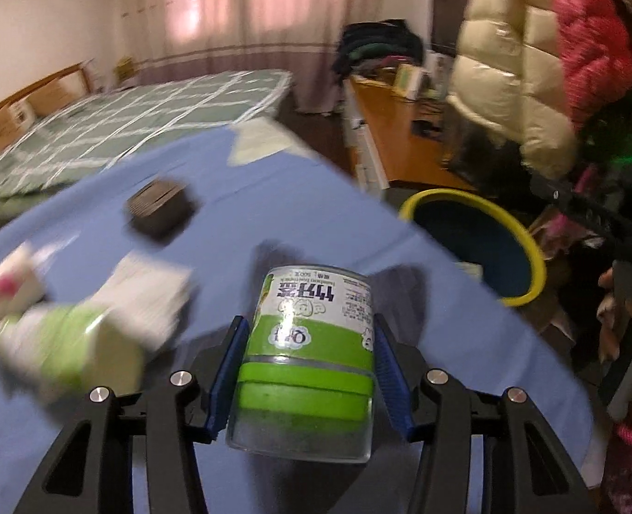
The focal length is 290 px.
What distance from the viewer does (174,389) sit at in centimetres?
6.4

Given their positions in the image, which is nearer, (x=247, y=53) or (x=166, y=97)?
(x=166, y=97)

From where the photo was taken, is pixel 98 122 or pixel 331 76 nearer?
pixel 98 122

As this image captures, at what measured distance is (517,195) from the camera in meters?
0.473

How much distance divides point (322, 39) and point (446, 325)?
9.494 feet

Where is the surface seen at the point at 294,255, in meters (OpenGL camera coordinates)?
(-0.017, 0.002, -0.233)

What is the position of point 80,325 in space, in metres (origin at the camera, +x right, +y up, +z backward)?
(-0.127, -0.037, -0.112)

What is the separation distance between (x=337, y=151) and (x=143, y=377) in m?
2.205

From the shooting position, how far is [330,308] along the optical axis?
9.2cm

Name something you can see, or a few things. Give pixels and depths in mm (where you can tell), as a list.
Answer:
- green-labelled clear plastic jar (307,357)
- blue tabletop (284,207): 277 mm

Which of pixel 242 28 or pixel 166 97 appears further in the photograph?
pixel 242 28

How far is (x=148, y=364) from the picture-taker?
155 millimetres

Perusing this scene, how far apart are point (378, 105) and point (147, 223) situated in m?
1.274

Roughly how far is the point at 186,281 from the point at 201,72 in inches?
122.77

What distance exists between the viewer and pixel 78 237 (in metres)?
0.235

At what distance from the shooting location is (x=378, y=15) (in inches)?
80.52

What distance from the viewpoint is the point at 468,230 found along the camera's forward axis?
43.9cm

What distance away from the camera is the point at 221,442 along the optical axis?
12.9 centimetres
